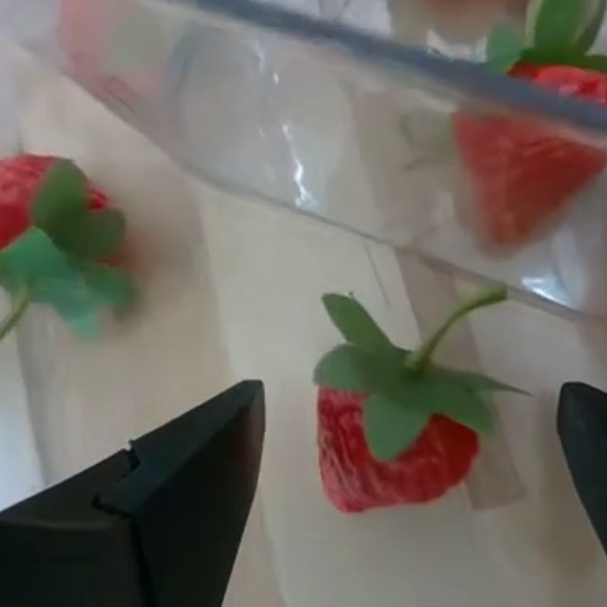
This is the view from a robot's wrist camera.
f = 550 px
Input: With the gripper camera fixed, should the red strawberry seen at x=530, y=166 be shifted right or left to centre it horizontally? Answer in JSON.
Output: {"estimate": "left"}
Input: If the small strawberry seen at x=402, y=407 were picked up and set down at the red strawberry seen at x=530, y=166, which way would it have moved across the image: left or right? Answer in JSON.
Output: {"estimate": "right"}
